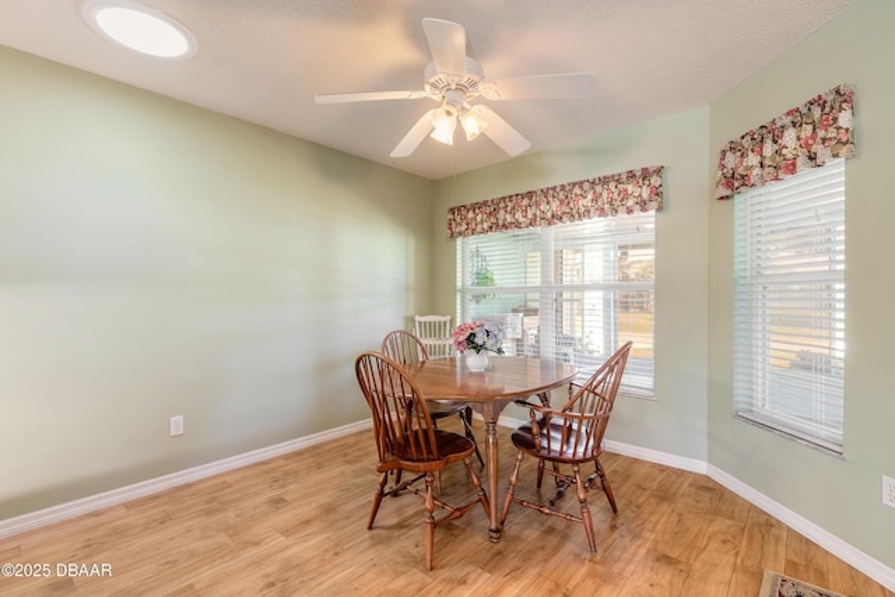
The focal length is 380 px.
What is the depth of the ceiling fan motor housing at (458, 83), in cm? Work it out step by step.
Endpoints: (424, 79), (485, 80)
Physical size: about 29.1 cm
Apparent size = sqrt((485 - 424)^2 + (80 - 79)^2) = 61 px
Depth = focal length * physical size / apparent size = 380 * 29.1 / 61 = 181.3 cm
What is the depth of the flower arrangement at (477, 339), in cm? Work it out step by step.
Endpoints: (451, 337), (502, 338)
Physical size: about 30.4 cm
Apparent size = sqrt((502 - 451)^2 + (338 - 337)^2) = 51 px
Depth = focal length * physical size / apparent size = 380 * 30.4 / 51 = 226.5 cm
